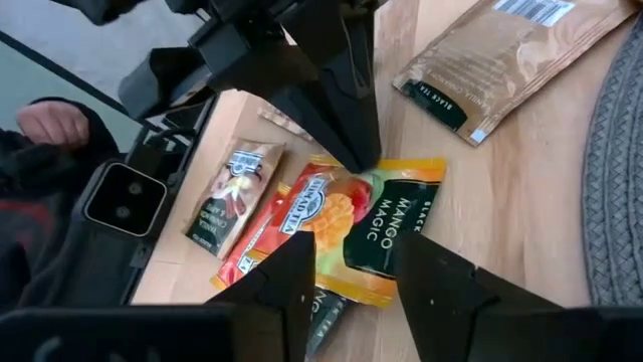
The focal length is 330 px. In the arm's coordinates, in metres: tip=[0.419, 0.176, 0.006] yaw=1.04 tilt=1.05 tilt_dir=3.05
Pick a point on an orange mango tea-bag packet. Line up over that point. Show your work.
Orange mango tea-bag packet: at (374, 228)
Spot straight below the gripper: (362, 242)
Gap right in the picture ≈ 0.005 m
Gap up in the picture ≈ 0.004 m
Picture right, in the arm's axes = (cos(yaw), sin(yaw)) = (cos(1.04), sin(1.04)) = (0.506, 0.862)
Picture up, in the arm's axes = (-sin(yaw), cos(yaw)) = (-0.862, 0.506)
Move = gap right * picture right + gap up * picture up = 0.005 * (0.506, 0.862) + 0.004 * (-0.862, 0.506) = (-0.001, 0.006) m
Goal = tip + move = (0.419, 0.176) + (-0.001, 0.006) = (0.418, 0.182) m
Length of the move = sqrt((-0.001)^2 + 0.006^2) = 0.006 m
Lined up already (within 0.02 m)? 0.006 < 0.02, so yes
